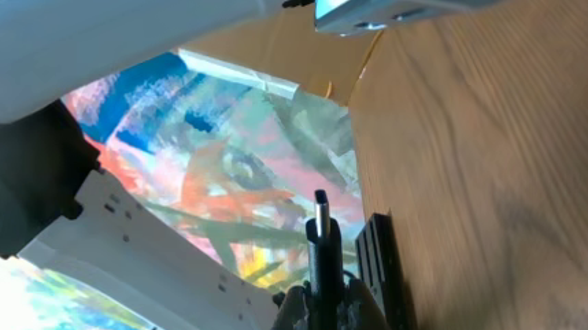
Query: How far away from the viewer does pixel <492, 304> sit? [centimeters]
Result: About 35.1 cm
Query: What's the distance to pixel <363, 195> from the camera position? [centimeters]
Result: About 68.4 cm
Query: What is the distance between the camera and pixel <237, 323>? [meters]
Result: About 0.360 m
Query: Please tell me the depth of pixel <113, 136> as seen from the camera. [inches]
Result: About 38.8 in
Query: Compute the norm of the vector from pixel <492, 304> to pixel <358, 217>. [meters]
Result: About 0.800 m
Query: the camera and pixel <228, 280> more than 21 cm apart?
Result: Yes
